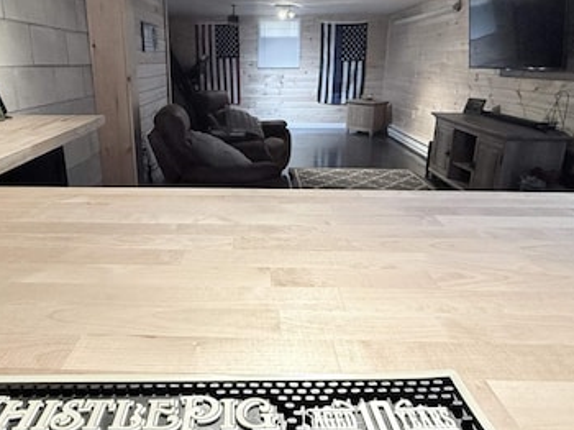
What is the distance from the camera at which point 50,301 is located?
59cm

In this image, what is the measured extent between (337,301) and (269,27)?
851cm

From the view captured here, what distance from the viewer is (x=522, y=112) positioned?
4.41 meters

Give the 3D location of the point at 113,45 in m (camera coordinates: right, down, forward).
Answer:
(-1.38, -1.34, 3.13)

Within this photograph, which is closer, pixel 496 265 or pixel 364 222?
pixel 496 265

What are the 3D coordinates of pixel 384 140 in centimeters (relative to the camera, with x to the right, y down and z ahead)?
(164, -134, 756)

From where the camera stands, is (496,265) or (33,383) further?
(496,265)

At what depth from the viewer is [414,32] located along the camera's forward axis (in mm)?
7102

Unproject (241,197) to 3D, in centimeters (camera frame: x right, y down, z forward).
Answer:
(-12, -5, 105)

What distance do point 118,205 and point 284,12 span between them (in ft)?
23.1

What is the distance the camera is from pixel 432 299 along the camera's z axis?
2.18ft

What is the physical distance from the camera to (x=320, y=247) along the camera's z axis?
812mm

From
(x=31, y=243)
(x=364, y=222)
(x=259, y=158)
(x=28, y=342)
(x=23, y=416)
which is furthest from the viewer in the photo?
(x=259, y=158)

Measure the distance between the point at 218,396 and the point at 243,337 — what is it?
11 centimetres

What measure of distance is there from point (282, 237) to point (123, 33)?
3.05 m

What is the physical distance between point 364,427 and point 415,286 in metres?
0.31

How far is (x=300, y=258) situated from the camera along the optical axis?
0.76 metres

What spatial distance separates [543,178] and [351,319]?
3.60m

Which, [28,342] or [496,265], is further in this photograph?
[496,265]

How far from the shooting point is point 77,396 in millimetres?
435

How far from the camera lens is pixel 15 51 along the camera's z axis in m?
2.18

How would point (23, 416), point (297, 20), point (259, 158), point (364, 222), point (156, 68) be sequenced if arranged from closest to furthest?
1. point (23, 416)
2. point (364, 222)
3. point (259, 158)
4. point (156, 68)
5. point (297, 20)

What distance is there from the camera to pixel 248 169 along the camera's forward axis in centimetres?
296
